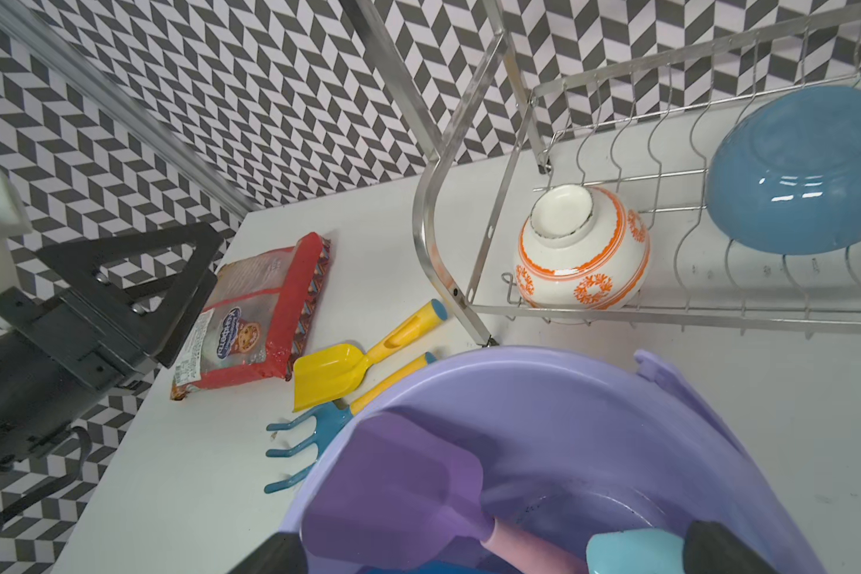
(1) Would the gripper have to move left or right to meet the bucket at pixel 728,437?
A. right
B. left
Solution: A
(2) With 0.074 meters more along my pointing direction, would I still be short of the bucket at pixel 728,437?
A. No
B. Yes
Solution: A
